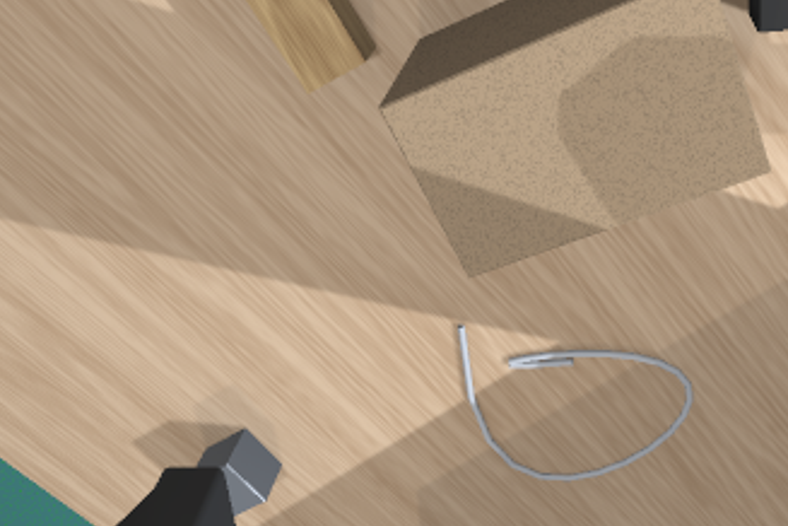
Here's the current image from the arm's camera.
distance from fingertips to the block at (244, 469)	386 mm
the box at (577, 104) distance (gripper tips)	198 mm
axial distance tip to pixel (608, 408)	289 mm
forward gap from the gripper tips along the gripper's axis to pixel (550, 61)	198 mm
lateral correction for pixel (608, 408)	right: 42 mm
